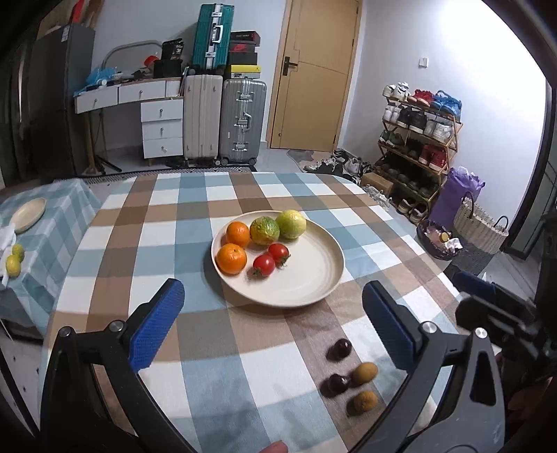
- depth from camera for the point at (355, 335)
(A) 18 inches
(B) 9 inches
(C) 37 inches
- (B)
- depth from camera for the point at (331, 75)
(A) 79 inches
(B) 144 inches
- (A)
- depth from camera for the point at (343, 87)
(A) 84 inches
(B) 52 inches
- (A)
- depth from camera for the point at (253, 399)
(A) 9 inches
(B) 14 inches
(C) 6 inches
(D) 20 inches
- (C)
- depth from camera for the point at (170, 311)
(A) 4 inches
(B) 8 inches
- (A)
